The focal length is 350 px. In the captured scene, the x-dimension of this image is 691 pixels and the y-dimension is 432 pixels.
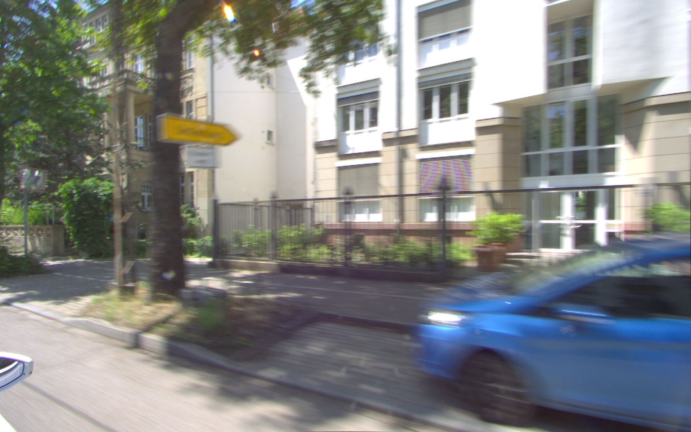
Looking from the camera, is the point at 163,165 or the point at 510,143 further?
the point at 510,143

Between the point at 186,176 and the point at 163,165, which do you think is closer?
the point at 163,165

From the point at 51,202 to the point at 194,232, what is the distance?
7508 mm

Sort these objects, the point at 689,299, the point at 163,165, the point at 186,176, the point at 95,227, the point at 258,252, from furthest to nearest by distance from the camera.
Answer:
the point at 186,176 → the point at 95,227 → the point at 258,252 → the point at 163,165 → the point at 689,299

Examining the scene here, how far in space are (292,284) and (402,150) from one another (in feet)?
27.7

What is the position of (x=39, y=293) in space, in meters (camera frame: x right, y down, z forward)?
(-7.04, 1.56, 8.12)

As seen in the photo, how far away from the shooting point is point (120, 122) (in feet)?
21.4

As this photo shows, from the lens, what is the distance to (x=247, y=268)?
34.8 ft

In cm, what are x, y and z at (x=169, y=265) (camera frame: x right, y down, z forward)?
(-300, 70, 601)

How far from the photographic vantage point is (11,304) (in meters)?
7.22

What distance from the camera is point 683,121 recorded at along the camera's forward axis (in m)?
10.3

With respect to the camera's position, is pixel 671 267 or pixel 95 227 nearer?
pixel 671 267

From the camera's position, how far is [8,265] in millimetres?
10812

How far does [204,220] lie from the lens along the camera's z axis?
803 inches

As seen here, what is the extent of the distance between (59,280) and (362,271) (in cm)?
827

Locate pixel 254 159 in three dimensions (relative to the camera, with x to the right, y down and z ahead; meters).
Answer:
(-6.06, -4.02, 23.49)

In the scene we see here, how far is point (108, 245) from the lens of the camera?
15340 mm

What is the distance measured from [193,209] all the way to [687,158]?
2146 centimetres

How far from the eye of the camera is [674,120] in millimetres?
10396

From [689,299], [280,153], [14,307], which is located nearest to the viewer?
[689,299]

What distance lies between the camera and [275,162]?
25.3m

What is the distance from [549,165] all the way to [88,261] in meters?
18.1

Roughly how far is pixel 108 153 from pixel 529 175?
67.5 feet
